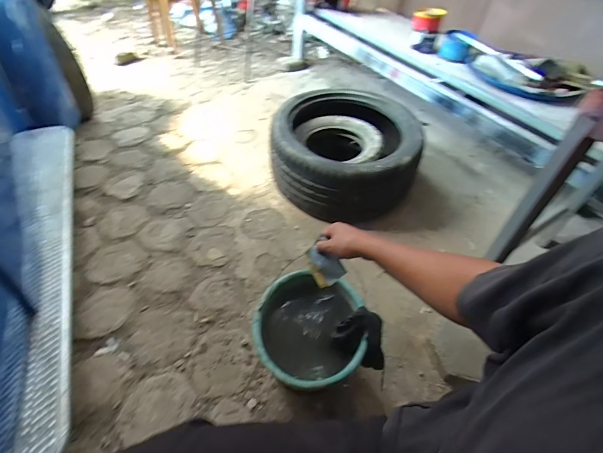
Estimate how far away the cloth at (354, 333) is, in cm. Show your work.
Opposite edges: (364, 306), (364, 367)
True size ≈ 15.2 cm
Apparent size = 367 − 306 = 61 px
Focal length ≈ 330 px
Distance from the camera = focal length × true size ÷ apparent size = 330 × 15.2 ÷ 61 = 82.2 cm
